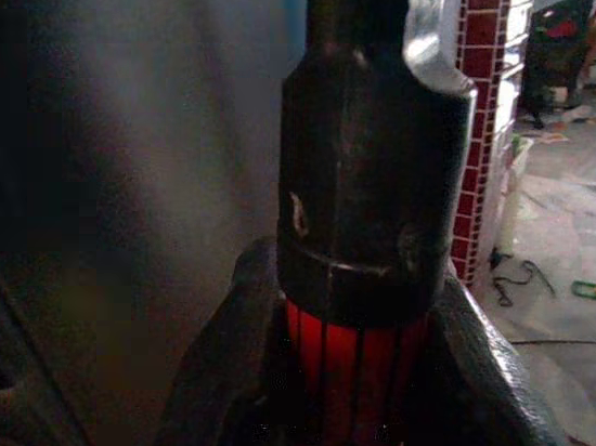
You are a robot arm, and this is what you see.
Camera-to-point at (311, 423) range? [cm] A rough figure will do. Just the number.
7
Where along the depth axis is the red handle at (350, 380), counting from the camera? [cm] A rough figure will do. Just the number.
6
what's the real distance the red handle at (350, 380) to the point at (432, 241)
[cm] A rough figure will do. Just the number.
2
